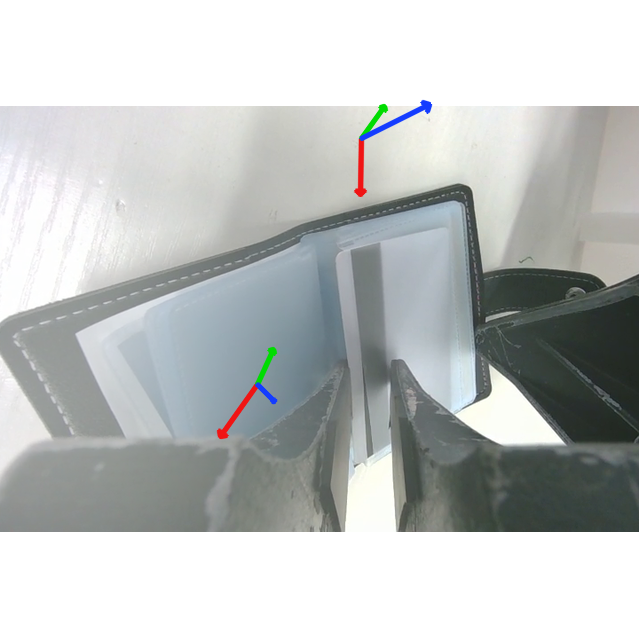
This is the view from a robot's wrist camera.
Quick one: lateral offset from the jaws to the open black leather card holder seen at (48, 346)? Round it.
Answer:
left by 8 cm
